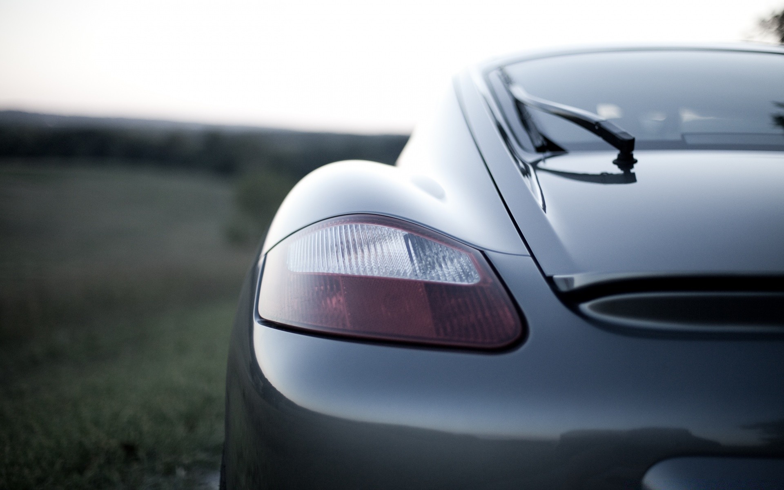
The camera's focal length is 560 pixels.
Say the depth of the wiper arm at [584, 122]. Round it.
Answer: The camera is 1.15 meters from the wiper arm at [584, 122].
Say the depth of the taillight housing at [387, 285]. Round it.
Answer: The camera is 0.80 meters from the taillight housing at [387, 285].
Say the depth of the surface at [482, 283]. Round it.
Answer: The camera is 0.79 meters from the surface at [482, 283].
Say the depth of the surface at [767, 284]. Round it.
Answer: The camera is 0.72 meters from the surface at [767, 284].
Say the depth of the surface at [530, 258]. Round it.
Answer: The camera is 0.80 meters from the surface at [530, 258].
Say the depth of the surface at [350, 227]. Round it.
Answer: The camera is 0.89 meters from the surface at [350, 227].
